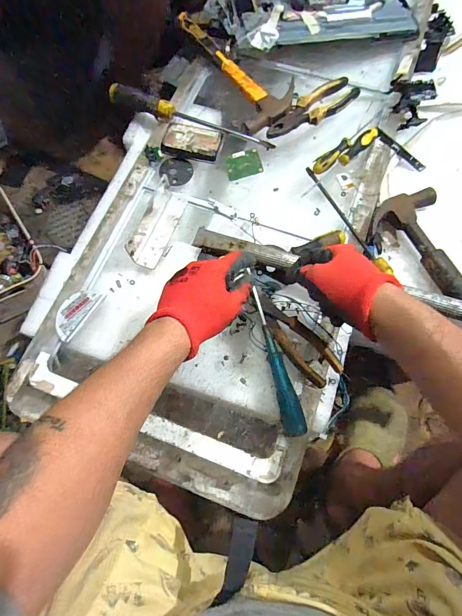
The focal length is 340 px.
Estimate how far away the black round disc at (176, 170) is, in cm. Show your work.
Edges: (158, 172), (193, 172)
True size across the view ~ 5.8 cm
Size in pixels = 193 - 158 = 35 px
Depth = focal length * true size / size in pixels = 340 * 5.8 / 35 = 56.3 cm
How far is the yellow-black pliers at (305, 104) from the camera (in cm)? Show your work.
Edges: (266, 136), (358, 88)
True size across the view ~ 18.3 cm
Size in pixels = sqrt((358 - 266)**2 + (136 - 88)**2) = 104 px
Depth = focal length * true size / size in pixels = 340 * 18.3 / 104 = 59.8 cm
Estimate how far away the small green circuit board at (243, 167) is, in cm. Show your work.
Edges: (227, 169), (260, 159)
True size across the view ~ 5.9 cm
Size in pixels = sqrt((260 - 227)**2 + (169 - 159)**2) = 34 px
Depth = focal length * true size / size in pixels = 340 * 5.9 / 34 = 59.0 cm
